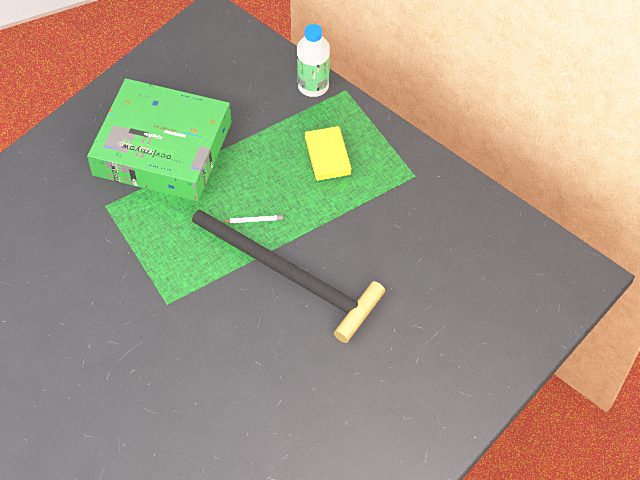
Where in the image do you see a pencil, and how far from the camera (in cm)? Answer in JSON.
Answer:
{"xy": [254, 219], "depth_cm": 203.7}

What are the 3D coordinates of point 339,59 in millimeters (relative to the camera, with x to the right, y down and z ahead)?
(43, -394, 2643)

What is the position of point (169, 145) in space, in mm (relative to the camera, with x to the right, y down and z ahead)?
(-256, -161, 2057)

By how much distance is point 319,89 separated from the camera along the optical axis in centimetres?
217.7

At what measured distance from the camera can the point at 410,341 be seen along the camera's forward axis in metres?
1.93

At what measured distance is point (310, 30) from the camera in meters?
2.08

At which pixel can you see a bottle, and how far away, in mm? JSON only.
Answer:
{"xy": [313, 62], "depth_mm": 2111}

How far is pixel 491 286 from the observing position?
1.98 m

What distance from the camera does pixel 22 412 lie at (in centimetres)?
185.7

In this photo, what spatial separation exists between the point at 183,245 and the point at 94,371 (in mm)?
264

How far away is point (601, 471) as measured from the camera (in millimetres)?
2777

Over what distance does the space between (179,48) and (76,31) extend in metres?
1.33

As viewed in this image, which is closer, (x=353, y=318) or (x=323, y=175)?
(x=353, y=318)

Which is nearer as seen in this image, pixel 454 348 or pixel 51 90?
pixel 454 348

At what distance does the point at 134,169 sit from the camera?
2.04 m

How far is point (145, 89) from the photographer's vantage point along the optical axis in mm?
2122

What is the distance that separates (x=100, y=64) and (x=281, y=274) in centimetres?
164.3

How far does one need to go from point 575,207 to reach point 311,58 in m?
0.65

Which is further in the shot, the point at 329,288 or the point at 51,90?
the point at 51,90
